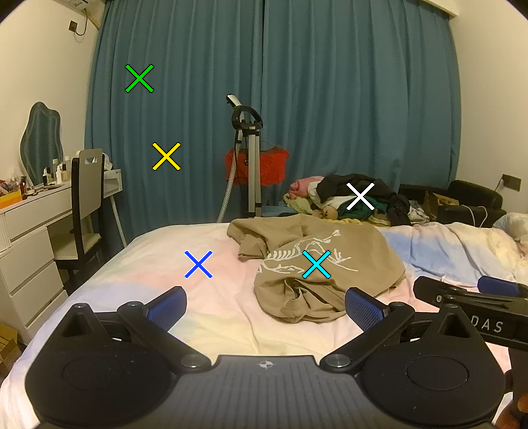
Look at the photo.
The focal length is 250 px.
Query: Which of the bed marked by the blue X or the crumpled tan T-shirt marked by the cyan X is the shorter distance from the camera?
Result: crumpled tan T-shirt
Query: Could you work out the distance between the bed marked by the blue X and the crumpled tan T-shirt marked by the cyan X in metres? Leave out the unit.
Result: 0.27
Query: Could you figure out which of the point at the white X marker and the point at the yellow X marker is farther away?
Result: point at the yellow X marker
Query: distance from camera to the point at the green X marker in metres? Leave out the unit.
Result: 1.52
